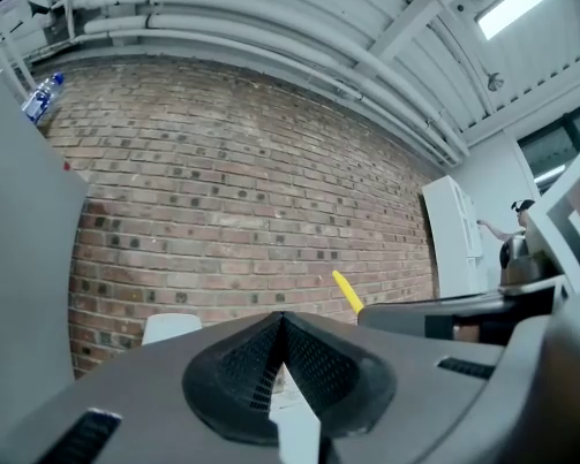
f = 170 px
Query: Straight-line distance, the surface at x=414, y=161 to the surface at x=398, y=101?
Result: 0.690 metres
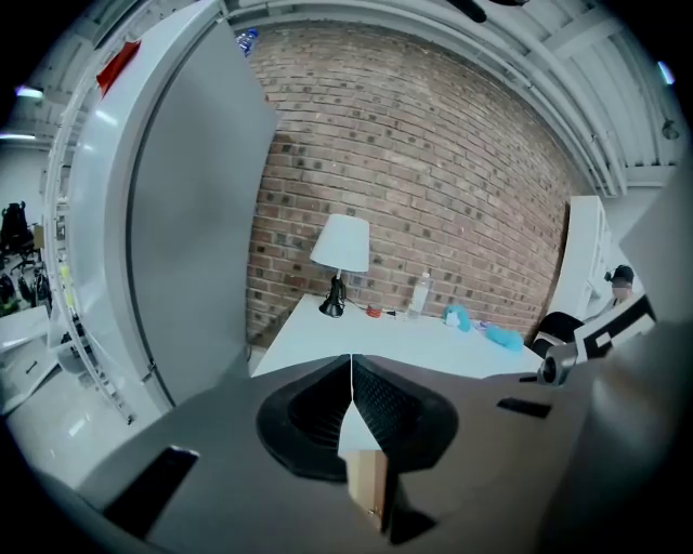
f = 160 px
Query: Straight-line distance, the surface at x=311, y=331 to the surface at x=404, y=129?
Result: 0.939 metres
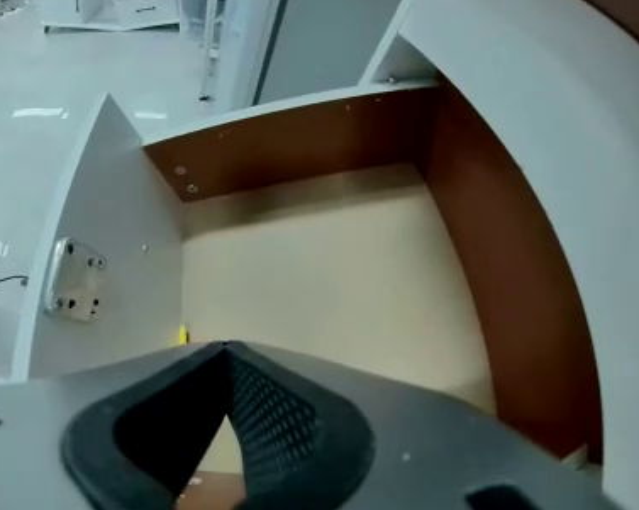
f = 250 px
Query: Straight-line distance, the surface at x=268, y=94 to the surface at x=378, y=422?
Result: 0.566 metres
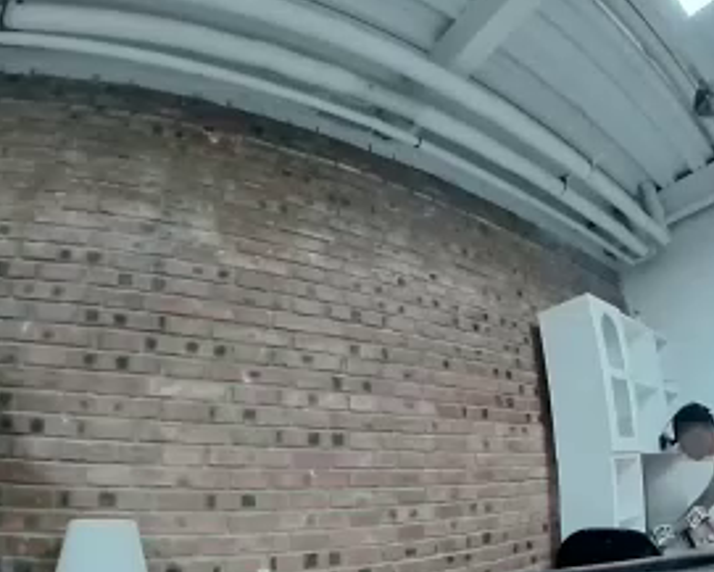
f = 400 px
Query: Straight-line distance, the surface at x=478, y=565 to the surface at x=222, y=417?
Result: 1.053 metres
